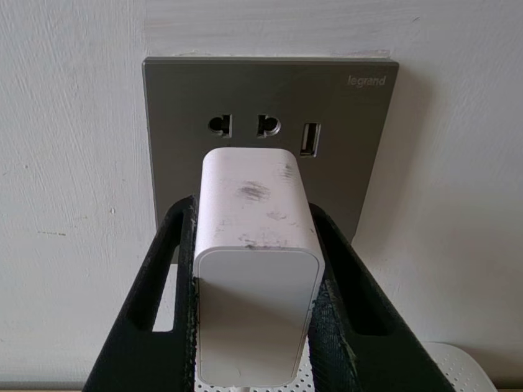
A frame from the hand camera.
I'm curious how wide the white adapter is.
2.9 cm

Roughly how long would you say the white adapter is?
7.1 cm

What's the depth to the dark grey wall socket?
14.5 cm

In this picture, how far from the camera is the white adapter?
8.8 cm

